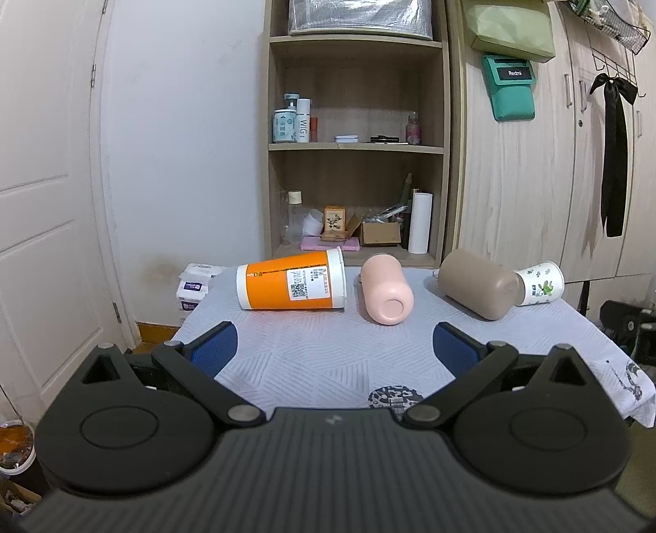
In this photo, of the point at (x=427, y=176) and the point at (x=159, y=281), the one closer to the camera is the point at (x=427, y=176).
The point at (x=540, y=192) lies at a distance from the point at (x=159, y=281) of about 1.532 m.
The z-distance from the camera to the point at (x=133, y=128) is 1.047 m.
The point at (x=273, y=199) has a depth from the camera of 0.850 m.
The point at (x=540, y=192) is at a depth of 0.701 m.
